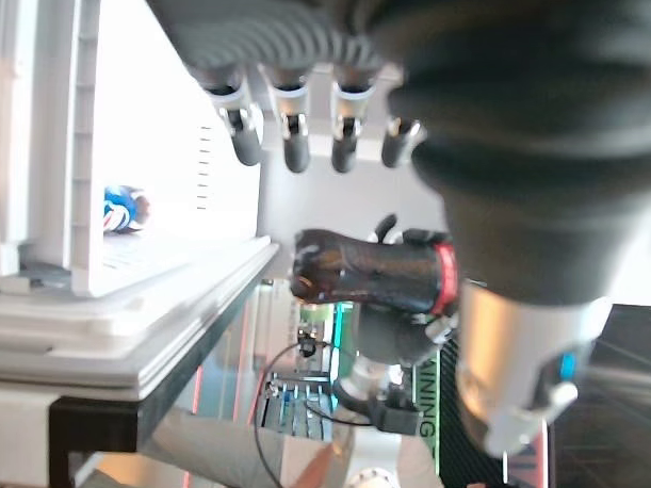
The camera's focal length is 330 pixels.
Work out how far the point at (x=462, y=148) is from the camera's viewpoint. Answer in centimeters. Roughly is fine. Approximately 6 centimeters.
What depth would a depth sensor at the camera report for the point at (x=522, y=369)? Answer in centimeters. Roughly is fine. Approximately 9 centimeters.
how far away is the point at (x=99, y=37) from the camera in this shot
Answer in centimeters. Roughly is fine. Approximately 23 centimeters.
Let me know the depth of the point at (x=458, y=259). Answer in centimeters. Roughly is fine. Approximately 8 centimeters.
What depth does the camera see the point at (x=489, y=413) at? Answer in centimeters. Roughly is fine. Approximately 10 centimeters.
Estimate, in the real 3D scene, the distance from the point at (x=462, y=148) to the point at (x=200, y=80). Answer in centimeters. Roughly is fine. Approximately 9 centimeters.
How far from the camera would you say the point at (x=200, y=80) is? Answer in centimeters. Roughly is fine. Approximately 11 centimeters.
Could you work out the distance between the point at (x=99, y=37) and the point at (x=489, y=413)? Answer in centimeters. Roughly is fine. Approximately 30 centimeters.
